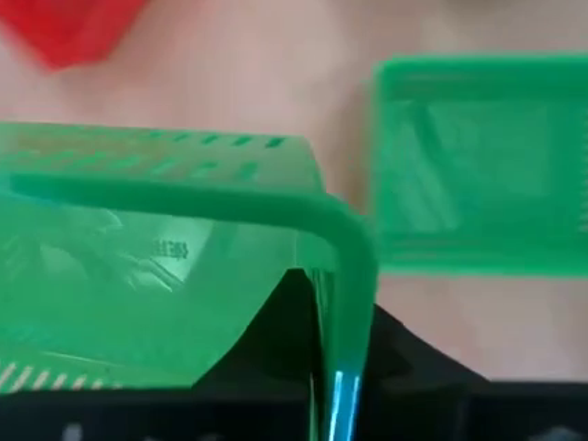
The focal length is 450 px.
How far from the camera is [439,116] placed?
0.960 ft

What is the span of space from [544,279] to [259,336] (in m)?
0.298

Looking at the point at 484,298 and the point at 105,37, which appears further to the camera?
the point at 484,298

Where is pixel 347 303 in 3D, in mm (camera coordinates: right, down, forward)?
(8, 13, 72)

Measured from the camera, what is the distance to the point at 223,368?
0.062 meters

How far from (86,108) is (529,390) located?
1.072 feet

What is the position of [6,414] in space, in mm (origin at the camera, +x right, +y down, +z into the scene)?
(-23, 15, 34)

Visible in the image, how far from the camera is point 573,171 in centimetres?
29.5

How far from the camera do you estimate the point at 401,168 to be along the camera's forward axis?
0.978 feet

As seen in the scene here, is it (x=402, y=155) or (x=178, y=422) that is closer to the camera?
(x=178, y=422)

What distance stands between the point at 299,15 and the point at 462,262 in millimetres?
193

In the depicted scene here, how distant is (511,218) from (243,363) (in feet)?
0.919

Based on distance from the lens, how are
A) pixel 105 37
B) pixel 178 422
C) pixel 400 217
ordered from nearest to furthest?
1. pixel 178 422
2. pixel 105 37
3. pixel 400 217

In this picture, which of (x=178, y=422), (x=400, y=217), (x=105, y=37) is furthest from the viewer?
(x=400, y=217)

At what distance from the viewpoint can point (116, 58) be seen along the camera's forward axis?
0.299 meters

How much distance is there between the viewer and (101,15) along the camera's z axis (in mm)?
239

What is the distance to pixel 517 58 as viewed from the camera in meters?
0.274

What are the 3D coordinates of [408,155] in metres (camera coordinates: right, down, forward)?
(0.073, -0.042, 0.297)

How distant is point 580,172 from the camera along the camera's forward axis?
29.5cm

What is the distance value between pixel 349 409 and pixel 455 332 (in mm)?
277

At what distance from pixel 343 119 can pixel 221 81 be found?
8.6 centimetres

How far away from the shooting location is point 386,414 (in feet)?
0.178
